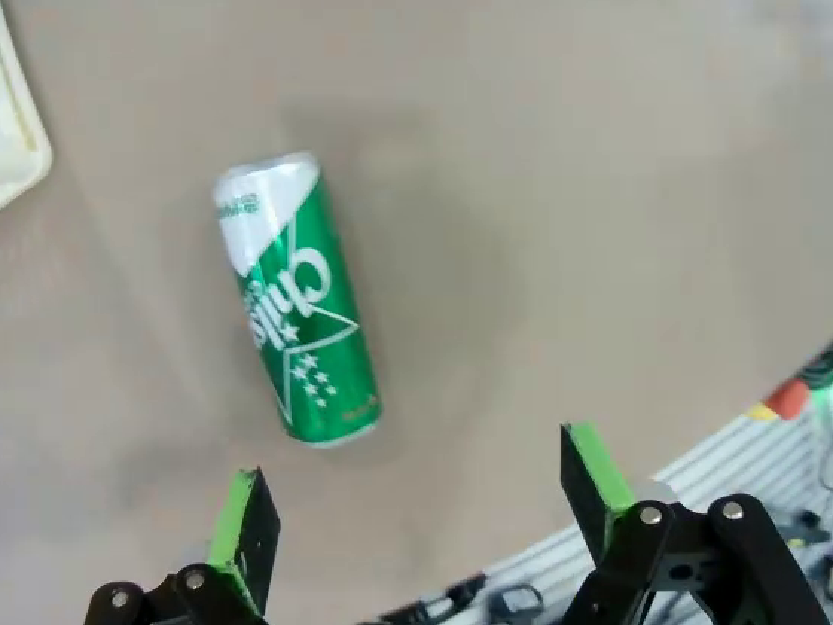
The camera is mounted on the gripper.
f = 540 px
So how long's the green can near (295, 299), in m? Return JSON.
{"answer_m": 0.133}

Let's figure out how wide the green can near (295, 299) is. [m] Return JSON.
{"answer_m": 0.050}

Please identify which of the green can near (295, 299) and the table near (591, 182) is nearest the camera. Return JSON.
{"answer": "green can"}

